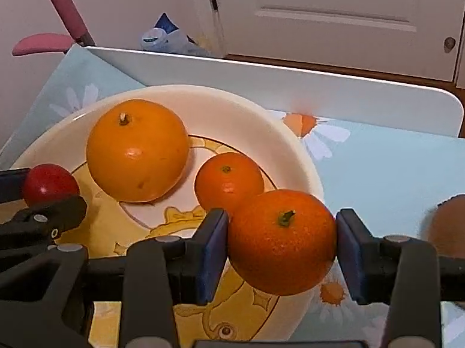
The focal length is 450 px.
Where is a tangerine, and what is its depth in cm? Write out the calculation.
Location: (227, 178)
Edges: (198, 200), (255, 162)
Size in the image = √((255 - 198)² + (200 - 162)²) = 69 px
Real size ≈ 3.7 cm
Depth = focal length · real size / size in the image = 450 · 3.7 / 69 = 24.1 cm
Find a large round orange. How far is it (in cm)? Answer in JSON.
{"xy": [137, 148], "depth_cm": 22.9}
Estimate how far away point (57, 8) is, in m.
0.430
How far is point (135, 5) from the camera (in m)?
1.112
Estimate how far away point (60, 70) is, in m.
0.288
